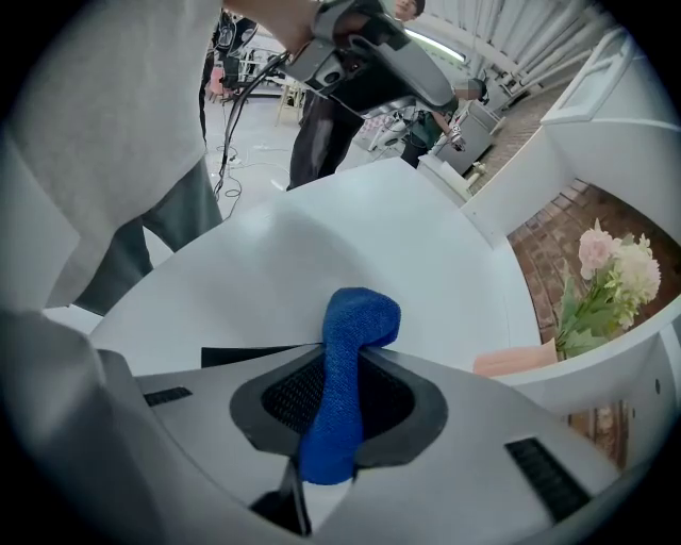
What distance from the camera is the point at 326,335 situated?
0.337 ft

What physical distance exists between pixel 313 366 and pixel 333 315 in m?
0.037

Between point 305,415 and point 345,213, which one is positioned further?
point 345,213

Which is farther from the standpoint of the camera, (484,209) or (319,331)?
(484,209)

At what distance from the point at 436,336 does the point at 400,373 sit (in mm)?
167

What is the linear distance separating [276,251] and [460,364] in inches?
11.58

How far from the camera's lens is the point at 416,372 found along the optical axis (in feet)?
0.220

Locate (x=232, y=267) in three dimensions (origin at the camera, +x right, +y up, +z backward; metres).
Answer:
(-0.108, 0.001, -0.139)

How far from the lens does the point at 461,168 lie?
1.837 m

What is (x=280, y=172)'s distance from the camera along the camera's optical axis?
1494mm

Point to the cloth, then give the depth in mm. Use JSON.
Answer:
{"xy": [358, 314], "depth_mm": 110}

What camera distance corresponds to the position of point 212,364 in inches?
3.49

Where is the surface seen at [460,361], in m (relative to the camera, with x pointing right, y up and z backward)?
(0.174, -0.138, -0.191)

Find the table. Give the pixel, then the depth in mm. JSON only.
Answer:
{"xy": [351, 229], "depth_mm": 230}

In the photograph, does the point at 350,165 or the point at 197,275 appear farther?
the point at 350,165

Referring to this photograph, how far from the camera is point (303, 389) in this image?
0.074m

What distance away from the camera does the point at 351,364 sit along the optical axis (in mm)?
94

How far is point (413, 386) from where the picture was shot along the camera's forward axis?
57 millimetres

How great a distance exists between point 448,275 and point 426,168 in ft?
3.766
